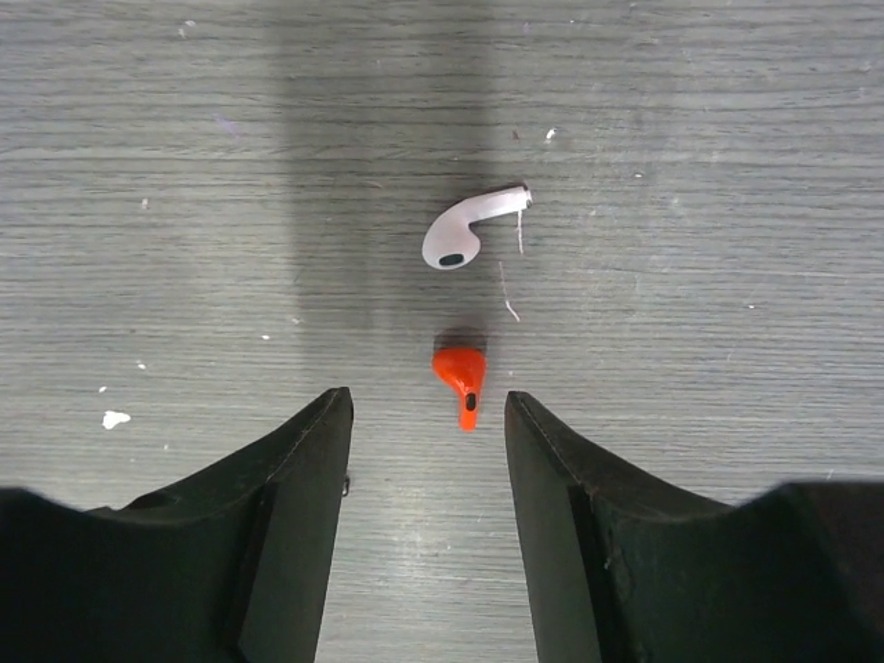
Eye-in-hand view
Under 1.8 inches from my fingertips to the orange earbud @ x=459, y=366? Return a boolean.
true
Sideways move to line up with the white earbud @ x=452, y=245, please.
Should be 0.3 inches right.
how far till the fingertips are even with the white earbud @ x=452, y=245
It's 1.1 inches.
